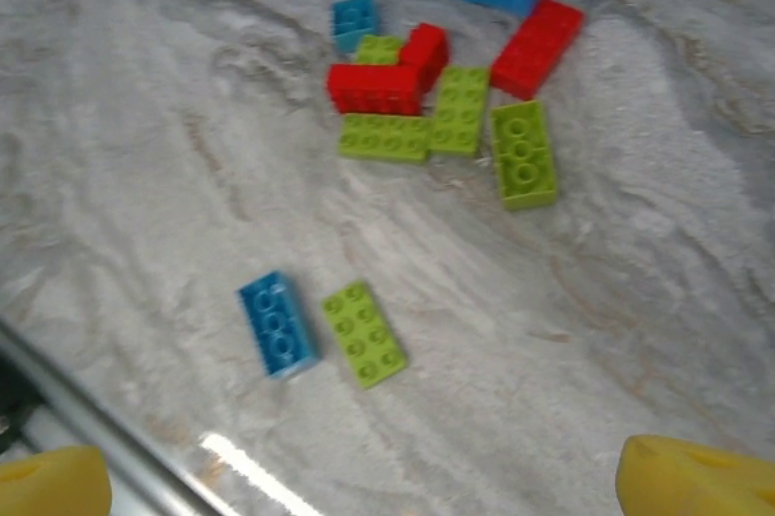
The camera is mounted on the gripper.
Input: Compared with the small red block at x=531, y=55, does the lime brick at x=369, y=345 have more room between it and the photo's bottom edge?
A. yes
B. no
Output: B. no
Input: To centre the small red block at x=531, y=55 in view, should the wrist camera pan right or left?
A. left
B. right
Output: B. right
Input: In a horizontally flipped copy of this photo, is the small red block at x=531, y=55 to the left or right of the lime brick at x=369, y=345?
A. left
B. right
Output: A. left
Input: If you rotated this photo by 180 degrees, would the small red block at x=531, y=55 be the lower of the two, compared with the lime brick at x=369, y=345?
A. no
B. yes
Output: B. yes
